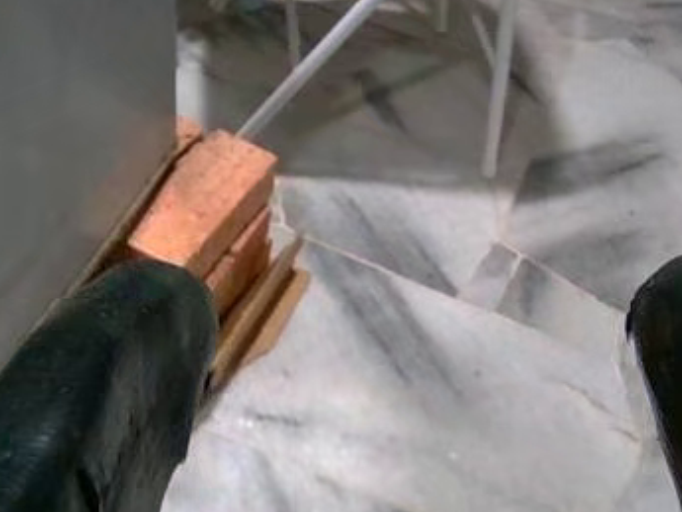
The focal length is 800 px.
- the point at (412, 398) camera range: 38.2 inches
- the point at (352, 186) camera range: 46.9 inches
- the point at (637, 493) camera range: 37.1 inches
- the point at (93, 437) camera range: 2.7 inches
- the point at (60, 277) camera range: 27.3 inches
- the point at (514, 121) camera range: 53.8 inches
